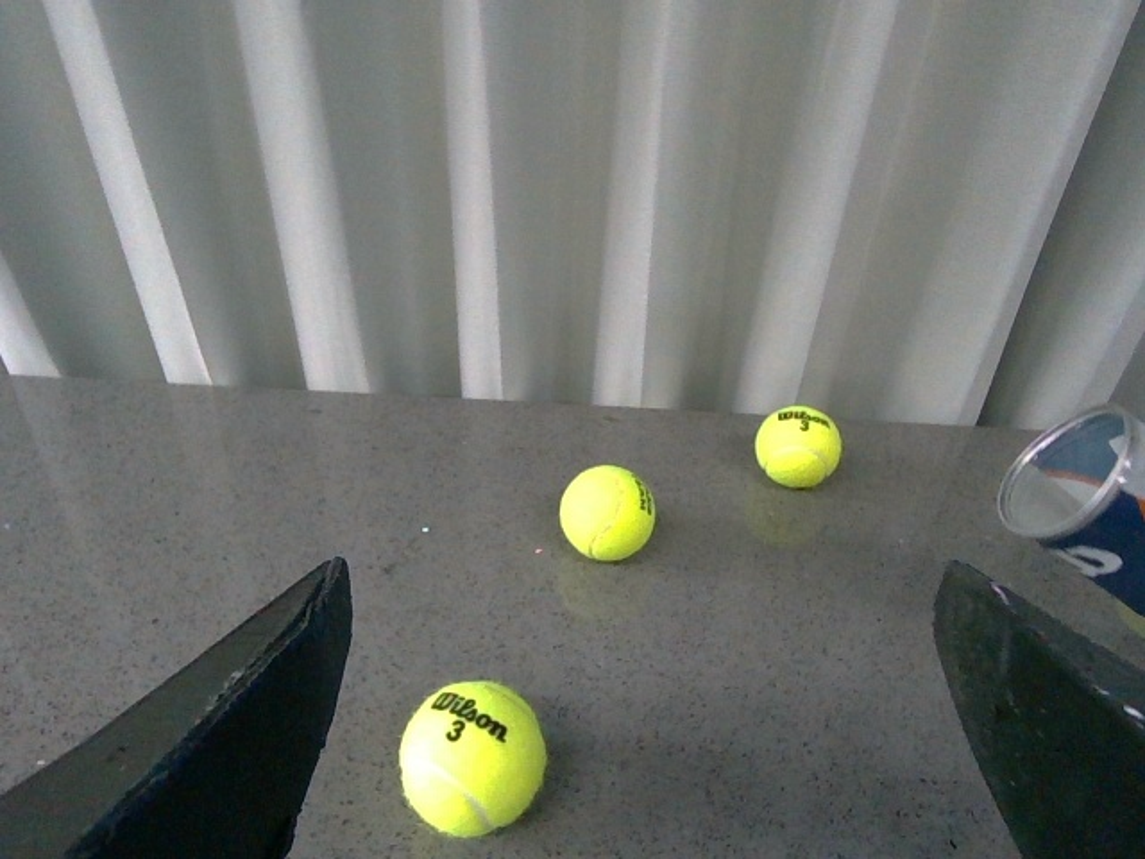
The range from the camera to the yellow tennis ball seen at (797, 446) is 0.57 m.
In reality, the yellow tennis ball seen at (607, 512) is 0.06 m wide.
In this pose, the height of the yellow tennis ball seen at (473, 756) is 0.06 m.
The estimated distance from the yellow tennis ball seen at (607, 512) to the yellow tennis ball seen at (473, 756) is 0.20 m.
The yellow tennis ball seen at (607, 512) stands 0.06 m high.
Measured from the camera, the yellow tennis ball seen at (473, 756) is 0.31 m away.
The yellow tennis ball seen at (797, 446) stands 0.06 m high.
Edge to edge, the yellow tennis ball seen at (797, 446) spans 0.07 m.
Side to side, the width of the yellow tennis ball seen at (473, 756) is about 0.06 m.
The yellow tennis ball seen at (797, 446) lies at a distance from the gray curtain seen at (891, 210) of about 0.23 m.
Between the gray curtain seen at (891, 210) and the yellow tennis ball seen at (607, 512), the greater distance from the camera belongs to the gray curtain.
